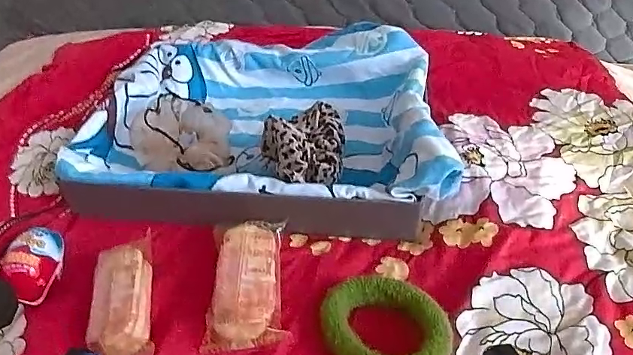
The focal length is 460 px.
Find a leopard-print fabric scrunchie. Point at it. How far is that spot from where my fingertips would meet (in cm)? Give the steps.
Where the fingertips would meet: at (301, 344), depth ≈ 12.9 cm
Leopard-print fabric scrunchie: at (304, 149), depth ≈ 33.2 cm
Ahead = object depth - fingertip depth = 33.2 - 12.9 = 20.3 cm
Right of the fingertips ≈ 0.4 cm
Down from the fingertips ≈ -8.6 cm
Straight-line distance = sqrt(ahead^2 + right^2 + down^2) = sqrt(20.3^2 + 0.4^2 + (-8.6)^2) = 22.1 cm
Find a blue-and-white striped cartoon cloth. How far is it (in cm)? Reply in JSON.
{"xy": [187, 112], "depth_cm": 38.6}
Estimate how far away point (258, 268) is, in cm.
28.8
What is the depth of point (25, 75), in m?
0.59
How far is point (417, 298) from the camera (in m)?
0.26
